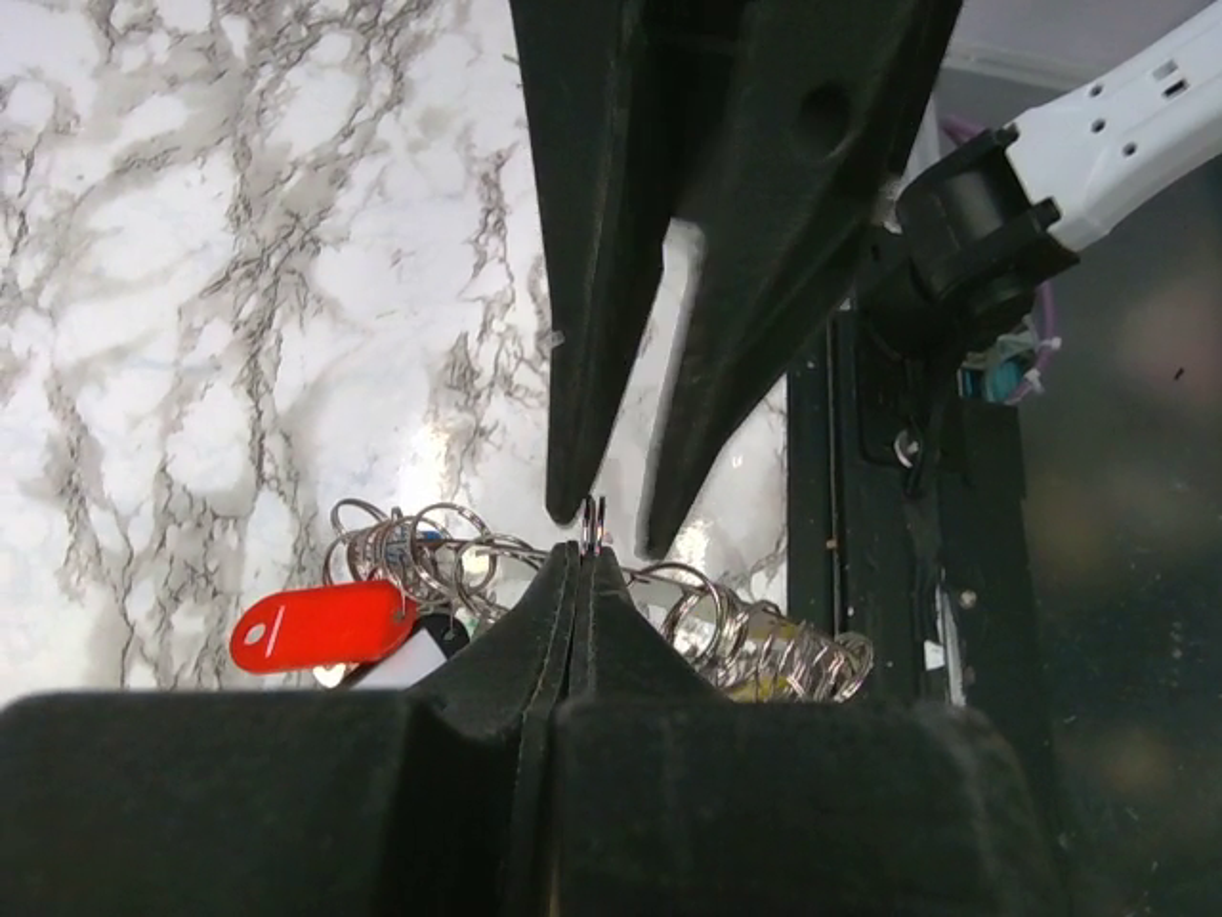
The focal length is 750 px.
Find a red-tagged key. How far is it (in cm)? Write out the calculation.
Location: (354, 621)
Opposite edges: (319, 588), (327, 662)
Span in the image = sqrt((327 - 319)**2 + (662 - 588)**2) = 74 px
Physical span ~ 1.8 cm
Depth = focal length * physical span / span in the image = 750 * 1.8 / 74 = 18.2 cm
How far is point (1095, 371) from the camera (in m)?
0.526
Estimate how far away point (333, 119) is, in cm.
49.7
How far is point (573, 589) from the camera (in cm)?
11.7
